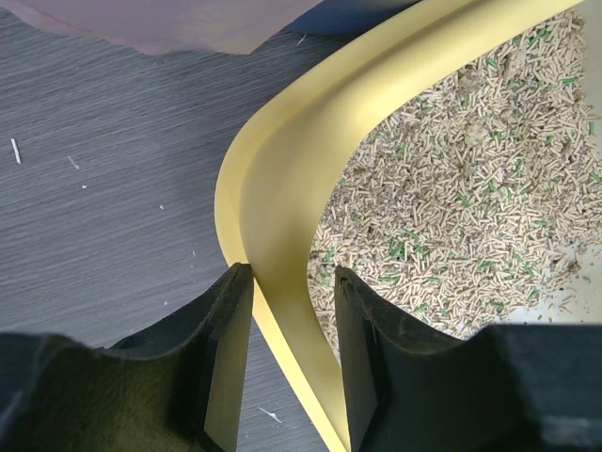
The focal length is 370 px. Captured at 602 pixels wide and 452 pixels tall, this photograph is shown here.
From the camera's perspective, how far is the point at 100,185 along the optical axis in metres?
0.259

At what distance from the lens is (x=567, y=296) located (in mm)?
287

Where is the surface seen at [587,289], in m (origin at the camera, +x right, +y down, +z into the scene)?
(0.225, 0.048, 0.287)

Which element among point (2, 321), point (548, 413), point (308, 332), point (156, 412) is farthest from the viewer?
point (2, 321)

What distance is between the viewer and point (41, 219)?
26.1cm

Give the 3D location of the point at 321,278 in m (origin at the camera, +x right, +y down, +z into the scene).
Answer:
(0.013, 0.034, 0.253)

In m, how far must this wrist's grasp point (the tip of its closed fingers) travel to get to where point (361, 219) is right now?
0.110

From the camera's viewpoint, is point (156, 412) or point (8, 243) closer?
point (156, 412)

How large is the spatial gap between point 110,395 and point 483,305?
29.3 cm

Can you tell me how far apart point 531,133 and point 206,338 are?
0.889ft

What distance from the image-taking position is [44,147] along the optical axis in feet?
0.828

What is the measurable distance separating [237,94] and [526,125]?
202 mm

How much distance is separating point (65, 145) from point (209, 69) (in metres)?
0.113

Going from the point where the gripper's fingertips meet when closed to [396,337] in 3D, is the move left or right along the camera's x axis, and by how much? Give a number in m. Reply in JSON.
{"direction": "right", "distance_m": 0.023}

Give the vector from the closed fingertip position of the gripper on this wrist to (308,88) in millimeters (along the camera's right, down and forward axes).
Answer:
(7, -81, 18)

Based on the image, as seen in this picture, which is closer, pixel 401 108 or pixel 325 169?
pixel 325 169

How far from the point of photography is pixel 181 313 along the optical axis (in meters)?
0.092

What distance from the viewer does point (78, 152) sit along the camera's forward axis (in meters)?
0.254

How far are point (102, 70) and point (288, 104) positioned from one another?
0.155 metres

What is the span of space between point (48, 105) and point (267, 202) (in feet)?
0.693

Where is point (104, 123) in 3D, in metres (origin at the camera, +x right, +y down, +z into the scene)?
(-0.135, -0.071, 0.251)

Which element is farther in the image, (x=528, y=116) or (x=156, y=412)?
(x=528, y=116)

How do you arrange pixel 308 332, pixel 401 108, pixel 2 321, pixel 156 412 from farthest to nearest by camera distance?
1. pixel 2 321
2. pixel 401 108
3. pixel 308 332
4. pixel 156 412

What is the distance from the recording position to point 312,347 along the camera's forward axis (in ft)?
0.475

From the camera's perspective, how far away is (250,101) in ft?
0.829

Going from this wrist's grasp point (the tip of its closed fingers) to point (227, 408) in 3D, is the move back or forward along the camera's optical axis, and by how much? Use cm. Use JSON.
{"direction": "back", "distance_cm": 5.5}

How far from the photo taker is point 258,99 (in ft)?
0.829
